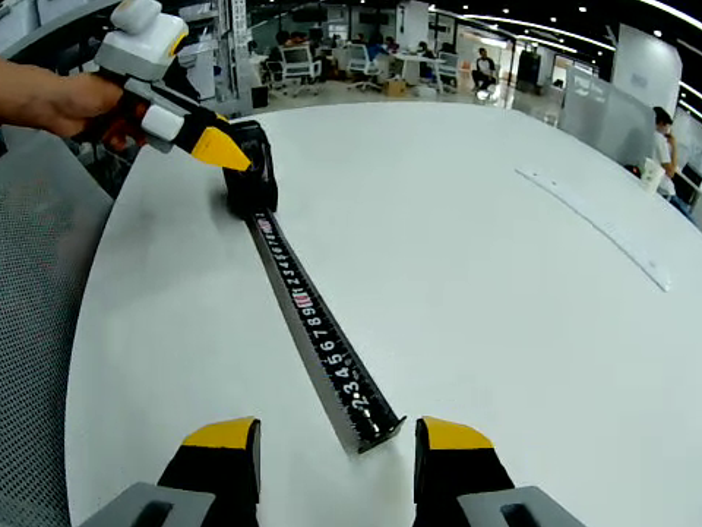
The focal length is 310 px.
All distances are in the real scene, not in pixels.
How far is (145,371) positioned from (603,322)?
0.349 metres

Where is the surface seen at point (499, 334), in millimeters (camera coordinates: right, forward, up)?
(102, 191, -48)

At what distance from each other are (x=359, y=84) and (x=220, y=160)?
5.019 meters

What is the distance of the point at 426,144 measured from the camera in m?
0.452

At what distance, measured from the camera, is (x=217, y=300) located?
206 millimetres

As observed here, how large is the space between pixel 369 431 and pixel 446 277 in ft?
0.452

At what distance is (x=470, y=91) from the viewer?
450.2 cm

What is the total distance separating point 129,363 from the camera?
0.521 feet

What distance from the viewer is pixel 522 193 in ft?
1.140

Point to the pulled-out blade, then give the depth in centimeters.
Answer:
(306, 318), 18.5 centimeters

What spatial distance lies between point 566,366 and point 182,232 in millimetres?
347

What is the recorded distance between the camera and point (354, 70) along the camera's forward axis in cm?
443.6

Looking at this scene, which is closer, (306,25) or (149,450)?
(149,450)

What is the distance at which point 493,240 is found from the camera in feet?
0.881

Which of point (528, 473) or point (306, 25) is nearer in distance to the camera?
point (528, 473)

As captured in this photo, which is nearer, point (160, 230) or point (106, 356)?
point (106, 356)

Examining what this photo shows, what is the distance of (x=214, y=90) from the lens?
109.4cm

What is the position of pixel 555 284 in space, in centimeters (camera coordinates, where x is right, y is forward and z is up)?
(17.8, 22.8, -1.8)
